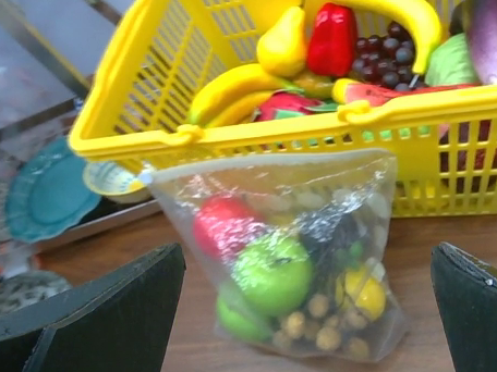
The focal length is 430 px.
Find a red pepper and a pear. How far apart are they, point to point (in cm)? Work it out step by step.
Red pepper: at (335, 35), depth ≈ 54.6 cm
Pear: at (281, 47), depth ≈ 56.9 cm
Gap in the image plane ≈ 7.0 cm
Depth gap = 56.9 - 54.6 = 2.3 cm
Total distance = √(gap in the image plane² + depth gap²) = √(7.0² + 2.3²) = 7.4 cm
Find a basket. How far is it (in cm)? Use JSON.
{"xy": [204, 8], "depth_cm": 60.3}
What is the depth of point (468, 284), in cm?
11.3
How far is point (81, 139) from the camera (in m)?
0.42
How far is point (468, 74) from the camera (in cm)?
44.6
